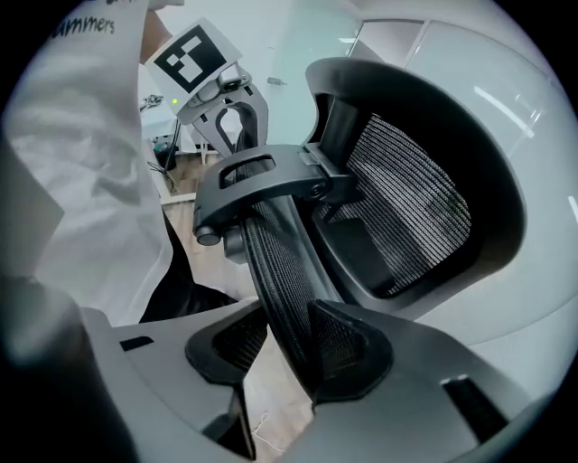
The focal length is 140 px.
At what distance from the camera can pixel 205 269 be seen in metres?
0.772

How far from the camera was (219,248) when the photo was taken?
0.876 meters

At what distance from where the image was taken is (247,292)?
2.580 feet

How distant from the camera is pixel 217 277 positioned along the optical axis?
2.533 ft

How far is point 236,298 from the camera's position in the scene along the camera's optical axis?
74.3cm

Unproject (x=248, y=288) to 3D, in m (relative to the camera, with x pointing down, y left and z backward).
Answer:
(0.364, 0.257, -0.799)

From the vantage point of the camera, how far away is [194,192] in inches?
41.18

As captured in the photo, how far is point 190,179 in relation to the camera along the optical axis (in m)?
1.107

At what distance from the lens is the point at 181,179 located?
42.21 inches

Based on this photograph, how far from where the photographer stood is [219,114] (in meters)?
0.135
